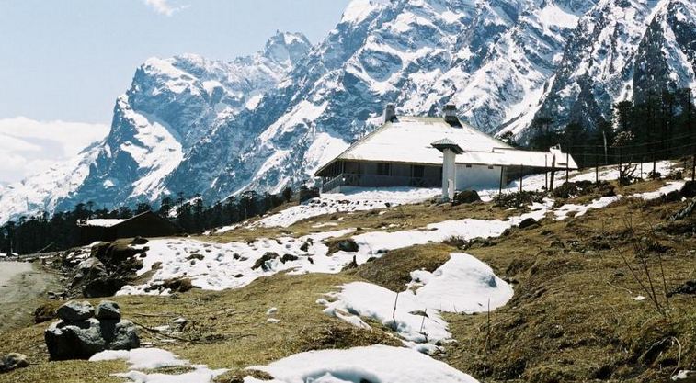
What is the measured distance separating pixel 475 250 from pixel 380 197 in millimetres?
37661

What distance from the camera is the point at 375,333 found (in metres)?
13.9

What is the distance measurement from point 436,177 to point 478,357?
61545 mm

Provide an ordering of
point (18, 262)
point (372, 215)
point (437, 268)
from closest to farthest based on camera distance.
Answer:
1. point (437, 268)
2. point (372, 215)
3. point (18, 262)

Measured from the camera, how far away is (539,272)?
19359 mm

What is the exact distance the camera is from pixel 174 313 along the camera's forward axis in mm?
17750

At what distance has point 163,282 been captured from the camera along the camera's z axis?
2864 cm

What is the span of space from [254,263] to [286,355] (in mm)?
19478

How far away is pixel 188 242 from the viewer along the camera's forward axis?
38.9m

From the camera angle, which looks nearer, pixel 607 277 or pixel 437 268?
pixel 607 277

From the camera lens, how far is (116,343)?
12578 millimetres

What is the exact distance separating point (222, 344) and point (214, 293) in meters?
10.9

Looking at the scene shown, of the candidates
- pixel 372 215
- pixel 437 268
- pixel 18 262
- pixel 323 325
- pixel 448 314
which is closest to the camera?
pixel 323 325

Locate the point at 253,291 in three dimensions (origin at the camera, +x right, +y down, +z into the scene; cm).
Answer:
(-319, 338, 2186)

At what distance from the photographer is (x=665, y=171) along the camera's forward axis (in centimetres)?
4975

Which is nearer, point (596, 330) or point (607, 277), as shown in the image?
point (596, 330)

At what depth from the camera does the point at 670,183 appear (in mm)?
37906

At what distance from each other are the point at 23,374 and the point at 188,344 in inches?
133

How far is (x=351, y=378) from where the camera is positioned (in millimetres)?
10820

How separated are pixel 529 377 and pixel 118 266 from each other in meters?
29.7

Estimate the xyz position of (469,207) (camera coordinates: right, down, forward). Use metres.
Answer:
(8.68, 1.12, 46.38)

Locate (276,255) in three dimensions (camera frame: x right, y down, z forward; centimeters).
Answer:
(-341, 306, 3083)

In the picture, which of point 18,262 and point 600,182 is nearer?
point 600,182
